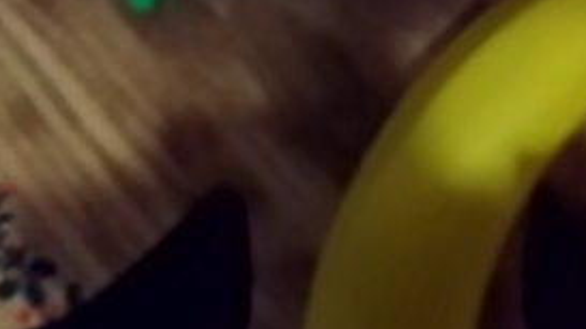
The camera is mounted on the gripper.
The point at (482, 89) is 4 centimetres above the table.
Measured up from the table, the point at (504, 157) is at 4 centimetres.
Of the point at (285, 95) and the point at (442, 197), the point at (285, 95) is lower.
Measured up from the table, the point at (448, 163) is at 4 centimetres.
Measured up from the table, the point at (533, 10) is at 3 centimetres.
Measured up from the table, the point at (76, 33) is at 0 centimetres.
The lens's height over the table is 18 centimetres.
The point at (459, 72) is 3 centimetres above the table.
